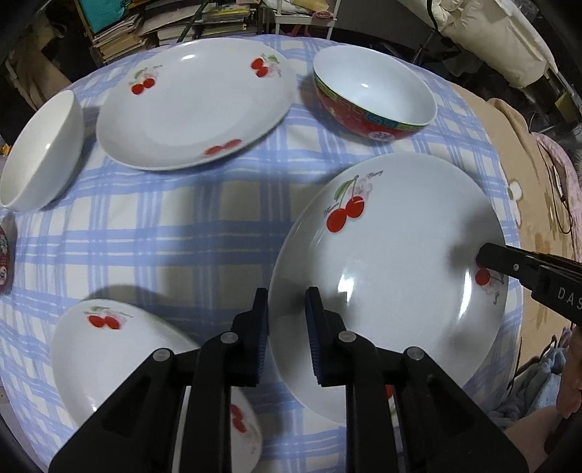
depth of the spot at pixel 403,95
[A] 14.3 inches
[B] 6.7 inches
[B] 6.7 inches
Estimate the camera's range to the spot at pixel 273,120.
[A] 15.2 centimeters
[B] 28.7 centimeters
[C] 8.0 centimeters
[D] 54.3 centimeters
[A] 15.2 centimeters
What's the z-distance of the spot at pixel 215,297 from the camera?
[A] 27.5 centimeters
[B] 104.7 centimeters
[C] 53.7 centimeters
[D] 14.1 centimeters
[D] 14.1 centimeters
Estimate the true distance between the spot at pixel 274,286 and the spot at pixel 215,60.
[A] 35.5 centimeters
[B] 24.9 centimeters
[B] 24.9 centimeters
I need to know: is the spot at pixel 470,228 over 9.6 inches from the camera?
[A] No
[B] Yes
[A] No
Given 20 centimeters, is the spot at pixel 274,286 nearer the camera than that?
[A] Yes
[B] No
[A] Yes
